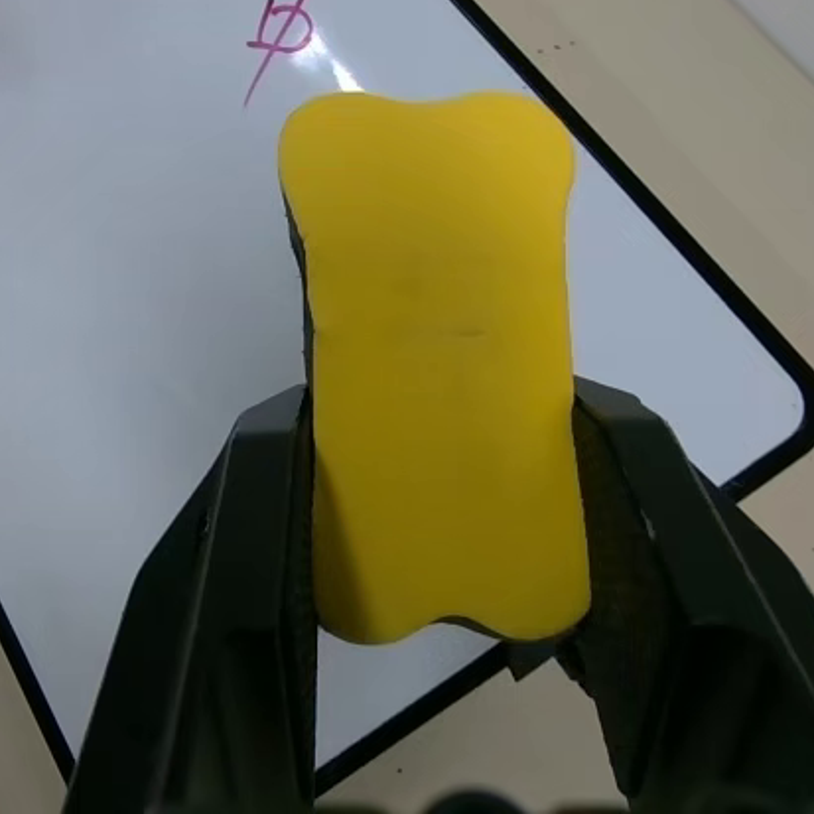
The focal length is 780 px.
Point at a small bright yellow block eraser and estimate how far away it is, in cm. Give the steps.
Position in the image: (428, 207)
Edge pixels: (424, 103), (441, 619)
Apparent span = √((441 - 424)² + (619 - 103)²) = 516 px
Physical span ≈ 6.1 cm
Depth = focal length · physical span / apparent span = 780 · 6.1 / 516 = 9.2 cm
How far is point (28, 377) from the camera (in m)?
0.21
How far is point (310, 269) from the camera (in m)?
0.09
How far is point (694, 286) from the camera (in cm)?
19.0
